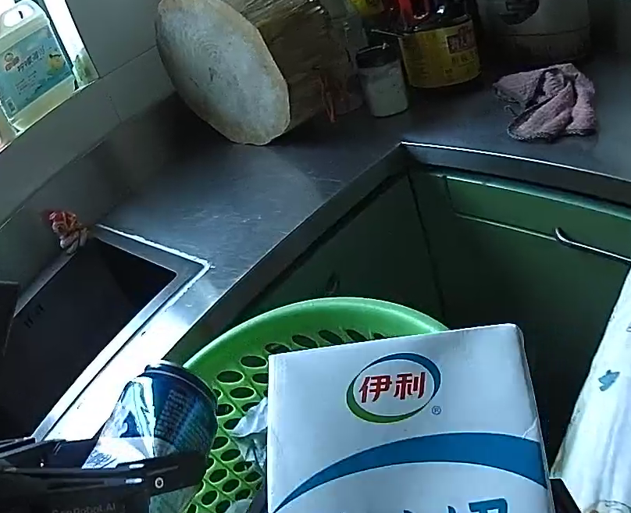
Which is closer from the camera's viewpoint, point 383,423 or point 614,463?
point 383,423

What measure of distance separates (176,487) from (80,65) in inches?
34.84

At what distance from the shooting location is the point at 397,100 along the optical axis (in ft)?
2.324

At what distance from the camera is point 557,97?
21.35 inches

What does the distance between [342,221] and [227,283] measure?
167 millimetres

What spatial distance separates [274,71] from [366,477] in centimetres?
60.4

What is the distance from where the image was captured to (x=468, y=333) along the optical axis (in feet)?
0.355

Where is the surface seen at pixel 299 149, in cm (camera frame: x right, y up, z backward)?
(-2.8, 16.2, -71.9)

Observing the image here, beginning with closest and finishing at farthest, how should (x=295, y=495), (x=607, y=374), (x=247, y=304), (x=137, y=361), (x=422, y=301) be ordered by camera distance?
(x=295, y=495), (x=607, y=374), (x=137, y=361), (x=247, y=304), (x=422, y=301)

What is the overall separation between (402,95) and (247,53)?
0.241 m

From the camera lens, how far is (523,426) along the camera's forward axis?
90 millimetres

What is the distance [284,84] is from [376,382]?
1.894 feet

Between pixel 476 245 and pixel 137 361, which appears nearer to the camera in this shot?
pixel 137 361

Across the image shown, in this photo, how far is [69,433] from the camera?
1.351ft

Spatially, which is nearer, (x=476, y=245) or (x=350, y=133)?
(x=476, y=245)

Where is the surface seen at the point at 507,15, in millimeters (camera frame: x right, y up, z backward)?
(280, 411, -672)

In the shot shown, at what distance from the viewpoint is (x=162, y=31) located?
0.777 meters

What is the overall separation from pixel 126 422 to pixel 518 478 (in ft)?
0.698

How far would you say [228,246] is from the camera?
1.829ft

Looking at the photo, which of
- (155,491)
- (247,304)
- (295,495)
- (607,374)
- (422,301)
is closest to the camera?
(295,495)

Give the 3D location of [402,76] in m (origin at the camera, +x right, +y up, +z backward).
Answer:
(0.120, 0.283, -0.701)

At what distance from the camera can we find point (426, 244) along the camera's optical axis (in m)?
0.719

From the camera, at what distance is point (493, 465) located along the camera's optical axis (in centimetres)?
8.7
